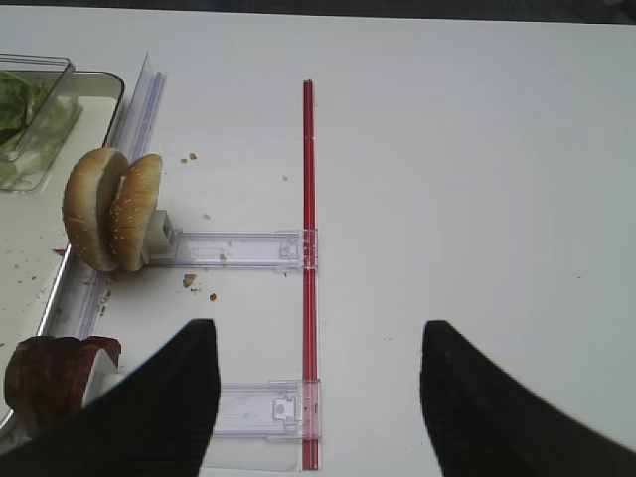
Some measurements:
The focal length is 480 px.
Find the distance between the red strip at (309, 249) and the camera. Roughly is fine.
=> I'd say 41 cm.
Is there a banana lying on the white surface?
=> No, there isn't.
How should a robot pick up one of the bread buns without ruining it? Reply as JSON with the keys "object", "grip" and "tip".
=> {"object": "bread bun", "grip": "gentle", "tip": "Hold it lightly by the sides so the soft bread isn't squashed."}
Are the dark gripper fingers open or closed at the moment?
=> Open
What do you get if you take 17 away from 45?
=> 28
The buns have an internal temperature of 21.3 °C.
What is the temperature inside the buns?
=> The buns are at 21.3 °C inside.
